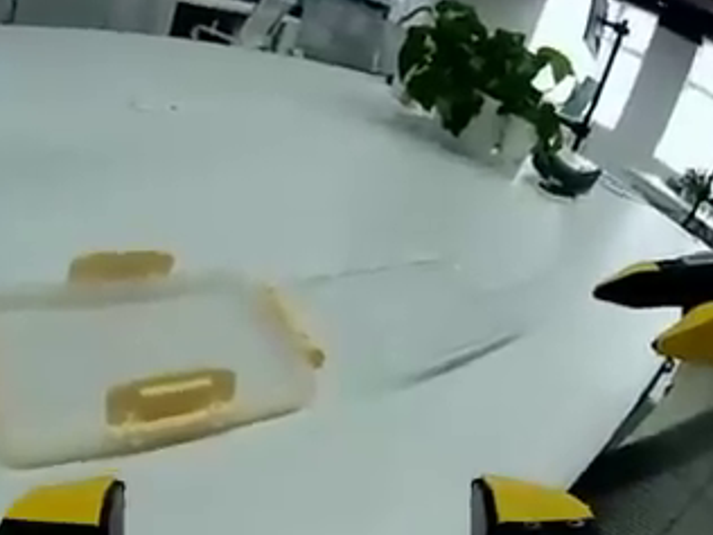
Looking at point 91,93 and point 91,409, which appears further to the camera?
point 91,93

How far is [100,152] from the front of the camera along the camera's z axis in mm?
401

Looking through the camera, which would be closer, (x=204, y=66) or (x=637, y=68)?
(x=204, y=66)

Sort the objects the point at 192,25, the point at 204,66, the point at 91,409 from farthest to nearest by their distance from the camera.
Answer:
the point at 192,25 > the point at 204,66 > the point at 91,409

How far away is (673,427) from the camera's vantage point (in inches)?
12.65

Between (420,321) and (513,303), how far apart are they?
0.426 feet

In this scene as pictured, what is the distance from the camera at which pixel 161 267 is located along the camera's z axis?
0.854 feet

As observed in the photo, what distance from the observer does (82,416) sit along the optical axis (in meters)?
0.186

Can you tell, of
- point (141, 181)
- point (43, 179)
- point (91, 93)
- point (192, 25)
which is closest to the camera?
point (43, 179)

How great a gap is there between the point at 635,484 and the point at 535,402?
0.404 ft

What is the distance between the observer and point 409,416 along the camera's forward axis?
269mm

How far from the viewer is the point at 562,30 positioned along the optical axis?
527.6cm

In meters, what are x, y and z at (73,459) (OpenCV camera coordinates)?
(-0.119, 0.083, 0.167)

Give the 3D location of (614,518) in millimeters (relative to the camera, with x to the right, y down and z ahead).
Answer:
(195, 184, 281)

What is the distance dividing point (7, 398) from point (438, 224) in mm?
457

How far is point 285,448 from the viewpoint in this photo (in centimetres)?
22.0

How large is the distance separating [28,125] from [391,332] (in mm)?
420

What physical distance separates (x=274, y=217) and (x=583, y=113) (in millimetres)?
2315

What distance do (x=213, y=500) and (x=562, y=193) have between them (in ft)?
3.114

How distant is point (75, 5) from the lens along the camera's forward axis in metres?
1.062

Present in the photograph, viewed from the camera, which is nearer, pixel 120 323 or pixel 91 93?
pixel 120 323

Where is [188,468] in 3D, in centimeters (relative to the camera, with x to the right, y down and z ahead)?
(-7.3, 9.0, 18.9)

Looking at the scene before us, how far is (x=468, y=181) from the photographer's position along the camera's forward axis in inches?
29.17
